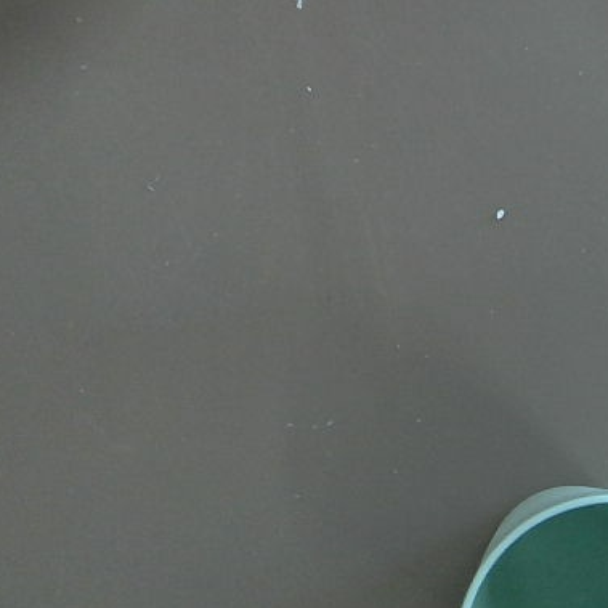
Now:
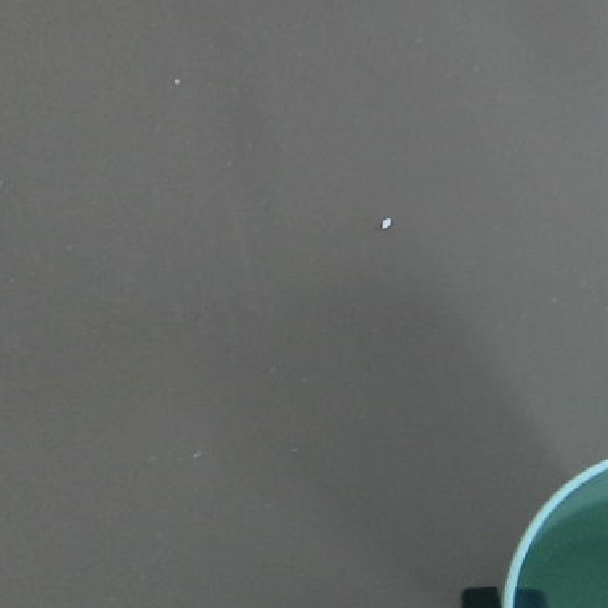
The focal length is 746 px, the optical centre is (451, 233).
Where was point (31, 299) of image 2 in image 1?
[182, 281]
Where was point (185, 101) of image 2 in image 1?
[317, 105]
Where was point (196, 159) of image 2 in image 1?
[327, 156]
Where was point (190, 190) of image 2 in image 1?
[322, 183]
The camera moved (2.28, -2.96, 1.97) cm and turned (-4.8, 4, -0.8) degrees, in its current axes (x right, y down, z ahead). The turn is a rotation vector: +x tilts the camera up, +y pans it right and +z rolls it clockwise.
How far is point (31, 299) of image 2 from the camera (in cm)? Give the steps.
Match in image 1: (182, 281)
Lens distortion: small
Corrected for the turn = (182, 281) rotated by (4.8, -4, 0.8) degrees = (122, 215)
Parallax in x = 122 − 31 = 91 px
Pixels from centre = 122 − 451 = -329 px
Depth = (focal length × move right − pixels from centre × move ahead) ÷ parallax = (746 × 2.28 − (-329) × 1.97) ÷ 91 = (1700.88 − (-648.13)) ÷ 91 = 2349.01 ÷ 91 = 25.8 cm
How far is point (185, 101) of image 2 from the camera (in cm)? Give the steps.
Match in image 1: (317, 105)
Lens distortion: small
Corrected for the turn = (317, 105) rotated by (4.8, -4, 0.8) degrees = (262, 35)
Parallax in x = 262 − 185 = 77 px
Pixels from centre = 262 − 451 = -189 px
Depth = (focal length × move right − pixels from centre × move ahead) ÷ parallax = (746 × 2.28 − (-189) × 1.97) ÷ 77 = (1700.88 − (-372.33)) ÷ 77 = 2073.21 ÷ 77 = 26.9 cm
